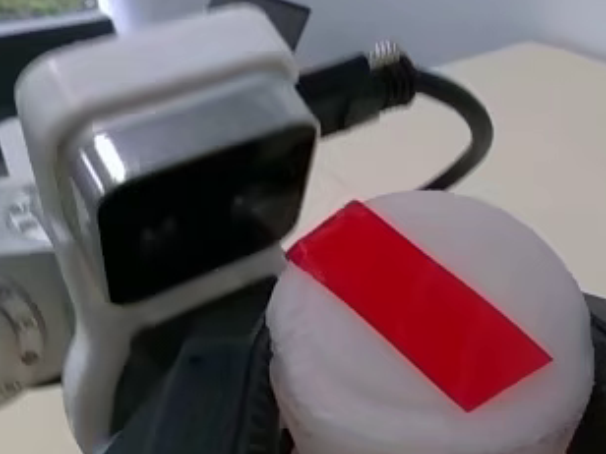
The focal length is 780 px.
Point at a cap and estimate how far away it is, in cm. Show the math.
Pixel: (427, 339)
Opposite edges: (274, 386), (592, 363)
Apparent size = sqrt((592 - 274)^2 + (386 - 363)^2) = 319 px
True size ≈ 3.2 cm
Depth = focal length * true size / apparent size = 780 * 3.2 / 319 = 7.8 cm
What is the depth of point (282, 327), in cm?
8.1
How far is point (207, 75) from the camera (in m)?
0.133
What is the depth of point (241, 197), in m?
0.143
